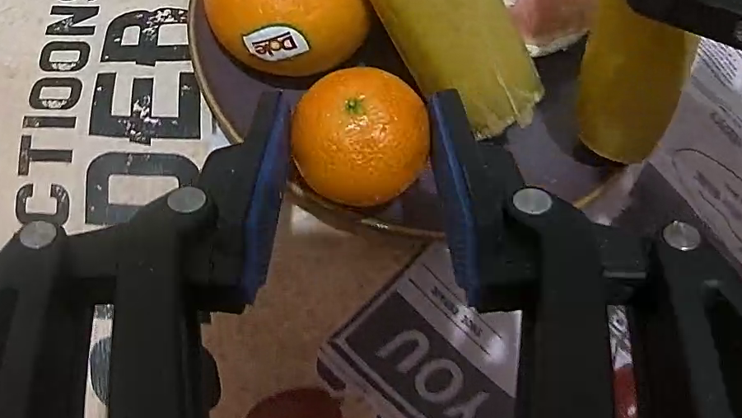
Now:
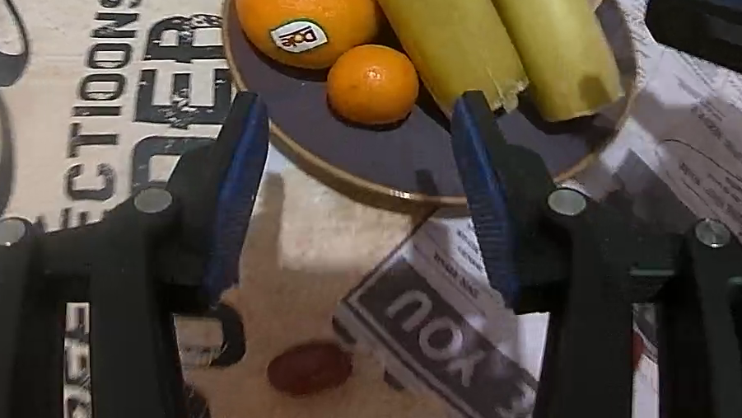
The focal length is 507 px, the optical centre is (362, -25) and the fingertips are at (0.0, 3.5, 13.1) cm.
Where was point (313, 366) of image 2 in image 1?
[296, 415]
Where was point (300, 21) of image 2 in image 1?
[275, 20]
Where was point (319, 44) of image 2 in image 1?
[299, 48]
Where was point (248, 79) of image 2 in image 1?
[216, 85]
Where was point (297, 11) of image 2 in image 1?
[273, 8]
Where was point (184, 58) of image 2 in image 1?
[147, 60]
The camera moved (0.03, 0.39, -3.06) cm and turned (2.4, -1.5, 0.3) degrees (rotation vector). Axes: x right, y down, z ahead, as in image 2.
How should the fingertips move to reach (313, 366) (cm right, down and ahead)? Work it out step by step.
Match in image 1: (296, 415)
Lens distortion: too large to triangulate
Depth ≈ 13.5 cm
Right of the camera ≈ -1.7 cm
Down from the camera ≈ 13.4 cm
From the fingertips = (right, down, depth) - fingertips = (-1.7, 13.4, 13.5) - (0.0, 3.5, 13.1) = (-1.7, 9.9, 0.4) cm
Would the fingertips close on that exact spot? no
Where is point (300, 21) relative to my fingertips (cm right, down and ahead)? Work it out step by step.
Match in image 1: (275, 20)
Lens distortion: small
Without the rotation = (275, 20) rotated by (-2.4, 1.5, -0.3) degrees = (289, 42)
Shift in y = 42 - 21 = 21 px
Pixels from centre = 42 - (-25) = 67 px
Depth = (focal length · move down - pixels from centre · move ahead) / shift = (507 · 0.39 - 67 · (-3.06)) / 21 = (197.73 - (-205.02)) / 21 = 402.75 / 21 = 19.2 cm
Right of the camera = (x - centre x) · depth / focal length = (300 - 362) · 19.2 / 507 = -2.3 cm
Down from the camera = (y - centre y) · depth / focal length = (21 - (-25)) · 19.2 / 507 = 1.7 cm
From the fingertips = (right, down, depth) - fingertips = (-2.3, 1.7, 19.2) - (0.0, 3.5, 13.1) = (-2.3, -1.8, 6.1) cm
Would the fingertips close on that exact spot? no
